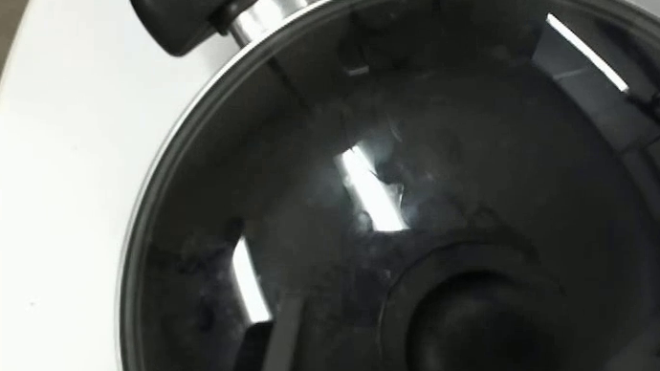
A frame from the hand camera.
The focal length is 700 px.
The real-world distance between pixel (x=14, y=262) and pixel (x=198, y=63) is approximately 14.7 cm.
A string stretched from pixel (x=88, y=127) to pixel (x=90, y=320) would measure 10.4 cm.
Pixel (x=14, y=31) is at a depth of 120.5 cm.
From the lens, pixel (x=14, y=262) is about 38.9 cm away.
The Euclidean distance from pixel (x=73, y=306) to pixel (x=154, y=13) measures 18.6 cm.
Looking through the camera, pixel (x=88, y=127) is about 38.6 cm away.
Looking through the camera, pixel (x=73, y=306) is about 38.4 cm away.
